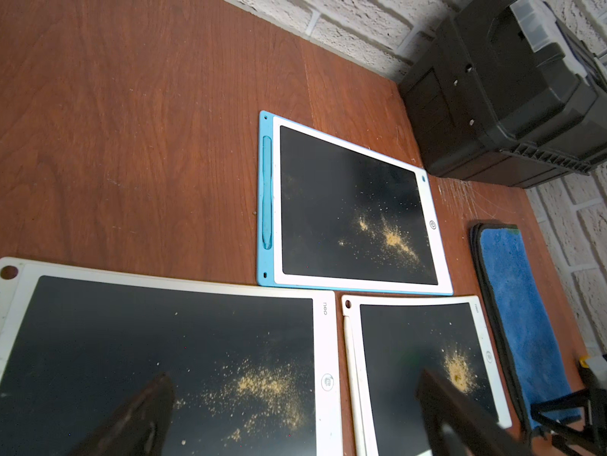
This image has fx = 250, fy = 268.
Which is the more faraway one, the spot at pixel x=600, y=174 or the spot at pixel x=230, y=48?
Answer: It's the spot at pixel x=600, y=174.
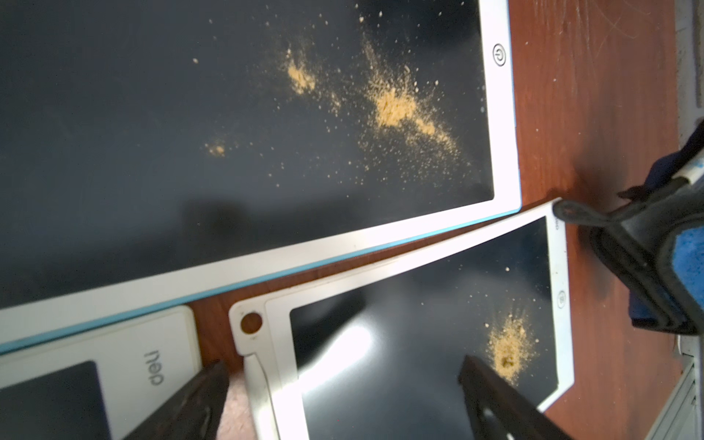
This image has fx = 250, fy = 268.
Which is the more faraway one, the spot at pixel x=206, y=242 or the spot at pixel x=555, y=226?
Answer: It's the spot at pixel x=555, y=226.
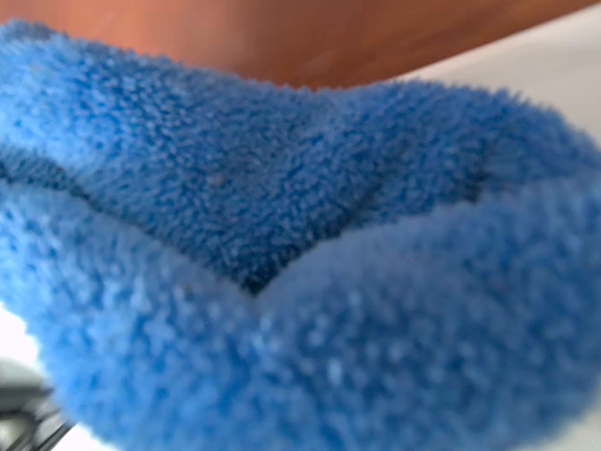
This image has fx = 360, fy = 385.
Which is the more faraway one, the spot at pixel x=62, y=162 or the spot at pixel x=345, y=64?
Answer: It's the spot at pixel x=345, y=64.
